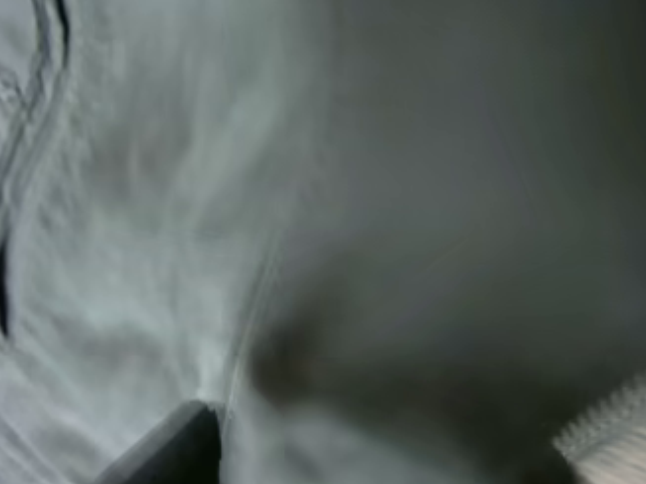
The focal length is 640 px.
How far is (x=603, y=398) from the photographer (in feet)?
0.357

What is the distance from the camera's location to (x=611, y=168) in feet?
0.286

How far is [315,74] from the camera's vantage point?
105 mm

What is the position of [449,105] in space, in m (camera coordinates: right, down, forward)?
(0.019, -0.021, 0.096)

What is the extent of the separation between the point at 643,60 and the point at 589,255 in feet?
0.101

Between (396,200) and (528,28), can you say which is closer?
(528,28)

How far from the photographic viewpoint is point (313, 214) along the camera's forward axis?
0.402 ft

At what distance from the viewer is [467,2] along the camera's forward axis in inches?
3.37

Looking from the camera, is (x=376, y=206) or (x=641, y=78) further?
(x=376, y=206)

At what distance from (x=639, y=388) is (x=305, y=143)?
0.229 ft

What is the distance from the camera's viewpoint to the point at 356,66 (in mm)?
101

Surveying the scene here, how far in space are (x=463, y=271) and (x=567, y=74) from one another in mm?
39

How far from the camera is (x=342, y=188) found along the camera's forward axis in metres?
0.115

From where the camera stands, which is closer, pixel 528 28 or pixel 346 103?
pixel 528 28

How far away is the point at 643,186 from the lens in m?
0.086

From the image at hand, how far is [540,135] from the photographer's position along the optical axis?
0.296 ft

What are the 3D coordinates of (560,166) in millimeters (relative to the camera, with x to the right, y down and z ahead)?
(34, -11, 91)

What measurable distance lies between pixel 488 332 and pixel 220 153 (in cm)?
6.2

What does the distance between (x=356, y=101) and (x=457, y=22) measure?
2.3cm

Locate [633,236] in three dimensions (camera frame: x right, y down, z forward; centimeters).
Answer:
(4.5, -0.1, 9.1)
